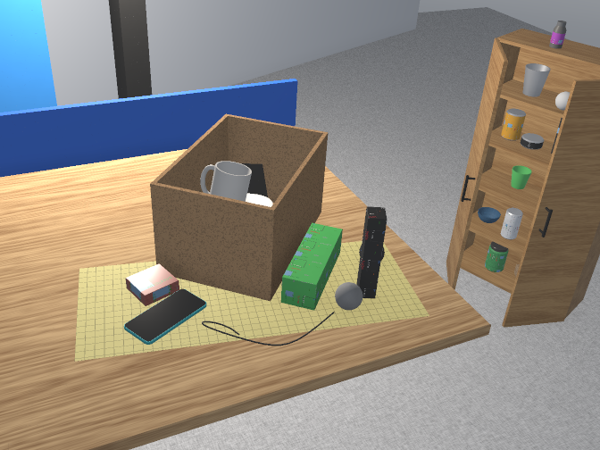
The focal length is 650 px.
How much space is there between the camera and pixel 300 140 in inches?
61.38

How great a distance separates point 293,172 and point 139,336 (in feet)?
1.923

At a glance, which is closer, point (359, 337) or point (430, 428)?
point (359, 337)

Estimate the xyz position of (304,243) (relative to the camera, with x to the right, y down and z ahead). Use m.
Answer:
(0.009, 0.040, 1.414)

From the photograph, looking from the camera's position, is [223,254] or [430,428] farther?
[430,428]

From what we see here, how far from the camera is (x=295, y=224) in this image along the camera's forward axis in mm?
1412

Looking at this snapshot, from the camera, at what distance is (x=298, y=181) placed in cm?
136.3

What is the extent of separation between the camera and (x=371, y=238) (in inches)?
50.82

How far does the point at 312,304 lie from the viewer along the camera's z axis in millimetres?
1321

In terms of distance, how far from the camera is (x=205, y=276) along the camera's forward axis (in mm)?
1366

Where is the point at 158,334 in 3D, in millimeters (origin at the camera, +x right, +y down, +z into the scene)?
(-268, 207, 1233)

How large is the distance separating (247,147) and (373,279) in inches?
19.42

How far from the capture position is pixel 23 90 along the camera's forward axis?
2.609 metres

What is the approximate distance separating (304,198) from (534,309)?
1505 mm

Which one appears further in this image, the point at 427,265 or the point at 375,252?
the point at 427,265

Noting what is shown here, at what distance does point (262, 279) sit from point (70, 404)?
0.431 metres

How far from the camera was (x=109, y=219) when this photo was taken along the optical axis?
157.3cm

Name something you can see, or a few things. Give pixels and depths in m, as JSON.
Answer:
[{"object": "ball", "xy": [348, 295], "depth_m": 1.302}, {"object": "phone", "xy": [164, 316], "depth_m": 1.276}, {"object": "box", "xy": [152, 284], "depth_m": 1.326}]
